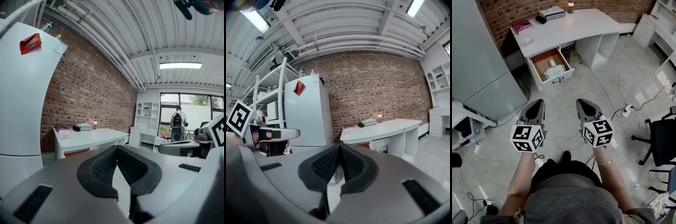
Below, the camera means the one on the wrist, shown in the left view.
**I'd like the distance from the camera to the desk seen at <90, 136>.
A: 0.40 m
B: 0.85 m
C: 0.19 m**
B

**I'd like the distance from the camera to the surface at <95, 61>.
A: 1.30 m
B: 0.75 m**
A

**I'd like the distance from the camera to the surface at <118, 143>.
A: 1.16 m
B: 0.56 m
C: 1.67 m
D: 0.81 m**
A

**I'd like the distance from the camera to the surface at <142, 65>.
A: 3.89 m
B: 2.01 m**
B

